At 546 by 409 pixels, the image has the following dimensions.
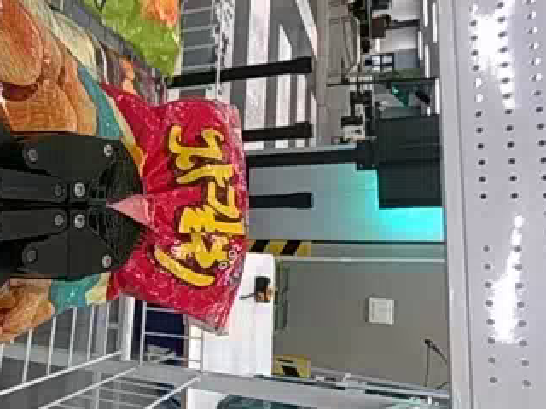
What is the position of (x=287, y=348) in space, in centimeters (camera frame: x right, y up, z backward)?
(7.7, -77.6, -199.5)

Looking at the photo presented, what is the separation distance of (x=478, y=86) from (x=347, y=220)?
1667 millimetres

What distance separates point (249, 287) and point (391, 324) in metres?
1.049

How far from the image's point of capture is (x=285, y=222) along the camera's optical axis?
82.67 inches

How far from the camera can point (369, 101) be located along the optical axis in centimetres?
834.1

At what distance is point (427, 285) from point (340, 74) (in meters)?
6.835

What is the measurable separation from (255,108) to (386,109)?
219.65 inches

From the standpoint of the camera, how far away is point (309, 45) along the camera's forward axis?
6.147 metres

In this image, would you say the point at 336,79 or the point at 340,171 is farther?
the point at 336,79

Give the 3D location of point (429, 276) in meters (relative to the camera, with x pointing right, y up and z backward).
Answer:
(0.777, -0.361, -1.850)

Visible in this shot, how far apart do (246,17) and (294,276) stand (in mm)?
2539

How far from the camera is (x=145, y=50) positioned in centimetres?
40.2

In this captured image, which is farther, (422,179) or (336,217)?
(336,217)

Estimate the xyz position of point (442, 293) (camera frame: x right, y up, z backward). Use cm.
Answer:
(83.3, -44.0, -182.2)

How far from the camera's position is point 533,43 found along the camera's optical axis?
0.351m

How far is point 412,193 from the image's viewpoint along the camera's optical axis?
1.306 meters

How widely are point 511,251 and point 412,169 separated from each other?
98.6 centimetres

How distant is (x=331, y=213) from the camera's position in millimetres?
2026

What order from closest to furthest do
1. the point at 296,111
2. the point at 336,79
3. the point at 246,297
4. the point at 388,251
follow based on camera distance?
the point at 246,297
the point at 388,251
the point at 296,111
the point at 336,79

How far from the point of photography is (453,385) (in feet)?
1.069

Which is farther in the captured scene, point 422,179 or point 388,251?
point 388,251

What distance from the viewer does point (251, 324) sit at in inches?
44.64

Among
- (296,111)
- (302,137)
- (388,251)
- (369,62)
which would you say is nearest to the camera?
(302,137)
